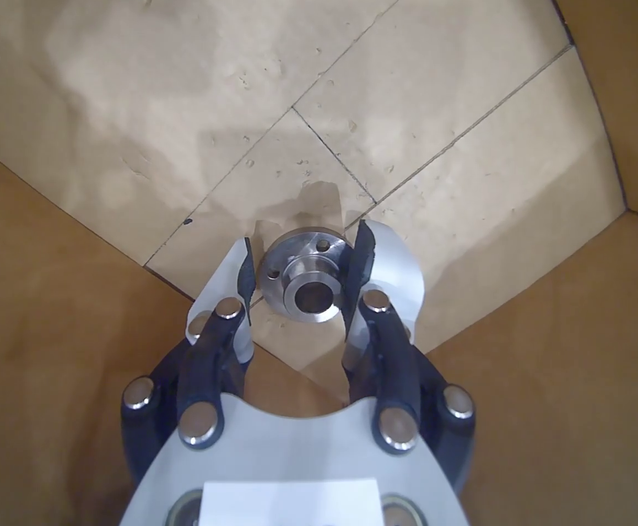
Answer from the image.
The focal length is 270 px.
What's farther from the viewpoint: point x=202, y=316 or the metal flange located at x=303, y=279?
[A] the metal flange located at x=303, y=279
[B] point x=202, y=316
[A] the metal flange located at x=303, y=279
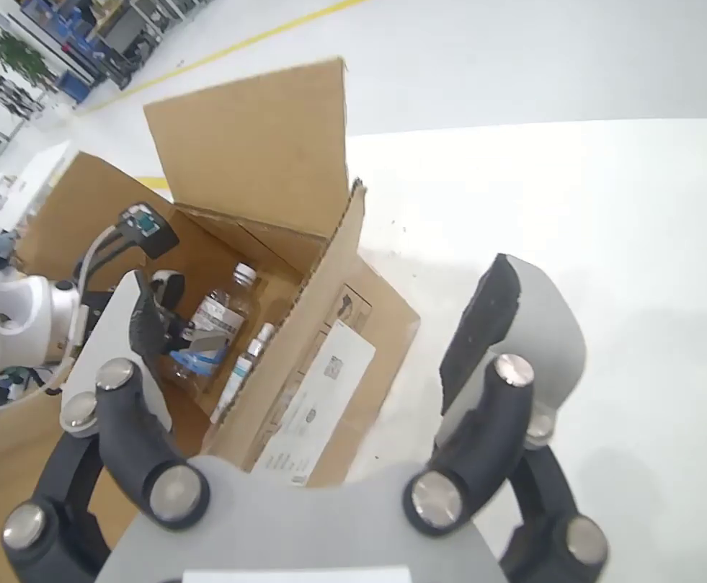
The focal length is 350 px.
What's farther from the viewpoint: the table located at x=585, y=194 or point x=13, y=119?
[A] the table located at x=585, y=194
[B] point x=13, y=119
[B] point x=13, y=119
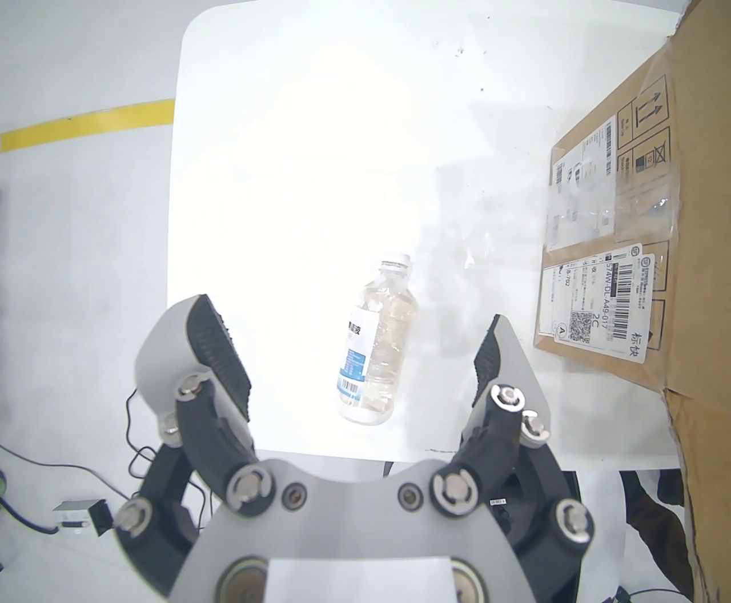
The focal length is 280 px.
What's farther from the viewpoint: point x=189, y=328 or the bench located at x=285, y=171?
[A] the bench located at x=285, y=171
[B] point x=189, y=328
[A] the bench located at x=285, y=171
